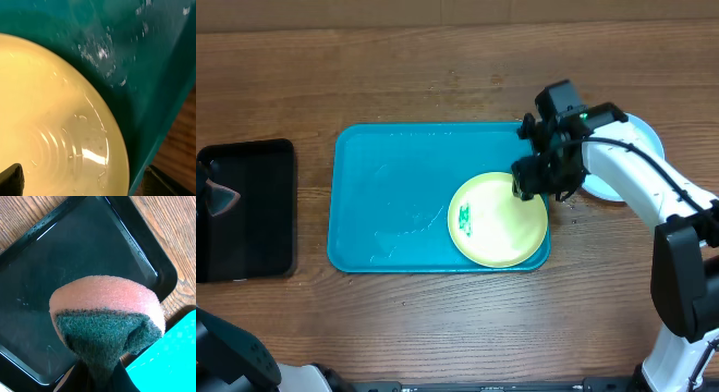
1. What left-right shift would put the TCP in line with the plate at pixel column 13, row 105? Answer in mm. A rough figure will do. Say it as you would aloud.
Left: fifty-seven millimetres
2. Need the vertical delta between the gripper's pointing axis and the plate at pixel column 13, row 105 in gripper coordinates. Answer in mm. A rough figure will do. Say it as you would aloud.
Up: five millimetres
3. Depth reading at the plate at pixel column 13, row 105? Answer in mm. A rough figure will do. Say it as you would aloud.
One hundred fifty-seven millimetres
